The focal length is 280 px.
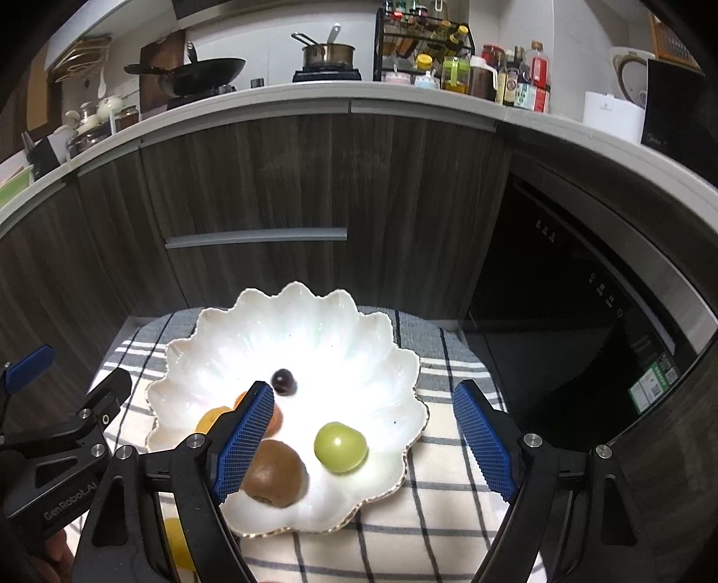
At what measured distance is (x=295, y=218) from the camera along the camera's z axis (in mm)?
694

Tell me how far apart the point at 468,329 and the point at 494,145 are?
0.58 metres

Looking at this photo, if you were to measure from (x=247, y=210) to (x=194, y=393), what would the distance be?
552mm

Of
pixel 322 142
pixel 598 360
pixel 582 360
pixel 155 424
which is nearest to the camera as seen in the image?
pixel 155 424

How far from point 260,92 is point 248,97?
1.16 inches

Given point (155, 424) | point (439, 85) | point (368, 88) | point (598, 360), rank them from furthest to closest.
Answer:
point (439, 85)
point (368, 88)
point (598, 360)
point (155, 424)

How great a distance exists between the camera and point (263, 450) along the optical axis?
0.20m

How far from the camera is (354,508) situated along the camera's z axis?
0.17 meters

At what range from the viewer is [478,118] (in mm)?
509

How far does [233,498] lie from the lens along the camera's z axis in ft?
0.64

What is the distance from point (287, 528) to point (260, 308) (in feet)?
0.84

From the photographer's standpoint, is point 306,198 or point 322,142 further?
point 306,198

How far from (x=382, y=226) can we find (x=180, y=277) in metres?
0.69

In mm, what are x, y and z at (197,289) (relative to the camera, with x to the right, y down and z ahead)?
(-568, -69, 828)

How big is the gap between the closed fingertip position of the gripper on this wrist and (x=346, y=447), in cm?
12.2

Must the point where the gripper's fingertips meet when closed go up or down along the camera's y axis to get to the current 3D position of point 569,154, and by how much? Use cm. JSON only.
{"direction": "up", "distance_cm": 31.9}

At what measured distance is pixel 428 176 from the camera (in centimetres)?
62.3

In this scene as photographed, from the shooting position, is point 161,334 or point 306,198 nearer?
point 161,334

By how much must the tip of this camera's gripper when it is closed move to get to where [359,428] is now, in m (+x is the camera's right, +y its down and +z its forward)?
(-0.005, 0.090, 0.146)

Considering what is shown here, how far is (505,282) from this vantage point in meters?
0.64

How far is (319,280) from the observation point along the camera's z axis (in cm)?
83.0

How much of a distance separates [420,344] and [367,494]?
0.733 ft

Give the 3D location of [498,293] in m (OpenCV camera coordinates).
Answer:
(0.366, -0.042, 0.688)

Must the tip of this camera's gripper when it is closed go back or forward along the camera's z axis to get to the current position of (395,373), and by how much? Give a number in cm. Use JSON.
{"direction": "forward", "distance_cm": 15.3}

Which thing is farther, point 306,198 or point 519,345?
point 306,198

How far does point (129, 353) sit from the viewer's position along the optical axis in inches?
12.69

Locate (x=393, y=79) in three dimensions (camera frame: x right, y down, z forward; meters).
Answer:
(0.095, -0.713, 0.637)
